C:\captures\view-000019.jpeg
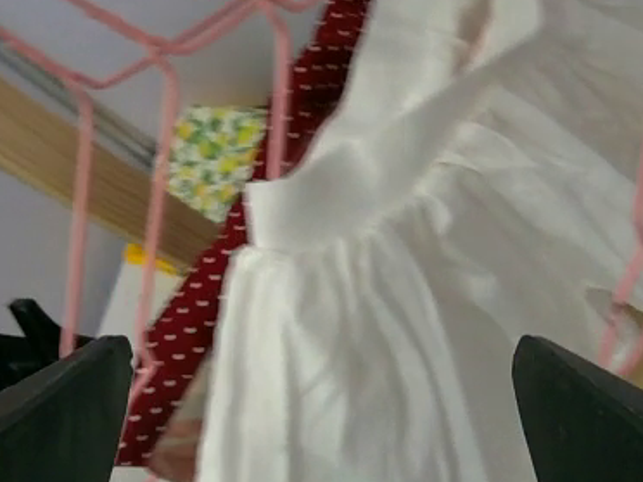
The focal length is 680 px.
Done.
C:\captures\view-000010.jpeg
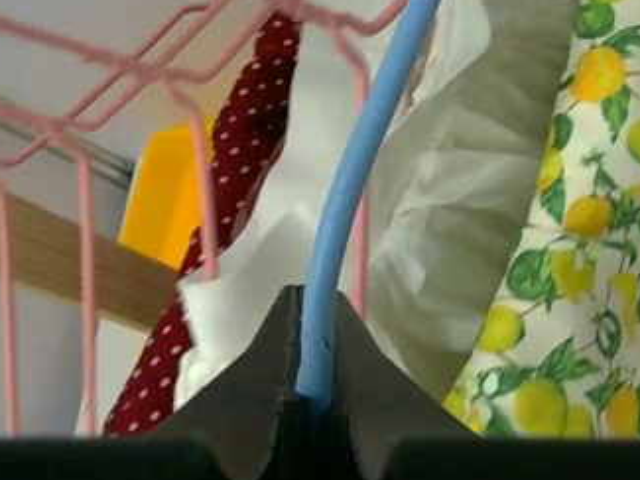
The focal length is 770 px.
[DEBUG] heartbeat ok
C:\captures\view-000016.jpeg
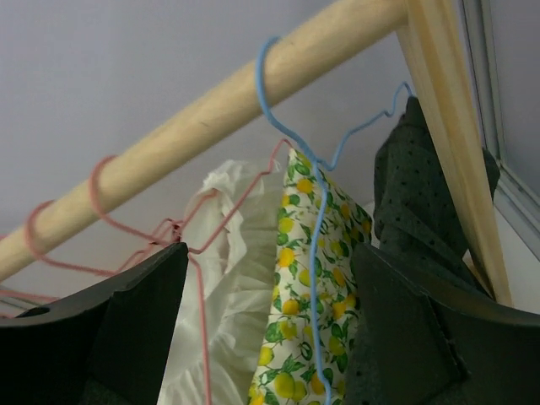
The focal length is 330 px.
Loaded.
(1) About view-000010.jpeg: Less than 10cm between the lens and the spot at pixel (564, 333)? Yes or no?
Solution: no
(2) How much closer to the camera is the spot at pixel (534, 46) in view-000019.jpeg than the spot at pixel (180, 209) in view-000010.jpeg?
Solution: 70cm
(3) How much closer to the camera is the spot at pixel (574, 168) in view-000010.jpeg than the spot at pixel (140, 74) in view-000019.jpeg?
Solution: 70cm
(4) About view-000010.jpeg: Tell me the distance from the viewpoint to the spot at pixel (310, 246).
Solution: about 29cm
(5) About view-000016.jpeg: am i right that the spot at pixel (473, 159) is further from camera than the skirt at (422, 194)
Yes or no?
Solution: no
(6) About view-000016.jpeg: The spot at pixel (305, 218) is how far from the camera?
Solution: about 40cm
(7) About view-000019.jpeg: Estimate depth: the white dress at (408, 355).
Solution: about 30cm
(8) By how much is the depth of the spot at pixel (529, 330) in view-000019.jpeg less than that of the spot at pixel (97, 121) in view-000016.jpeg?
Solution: 24cm
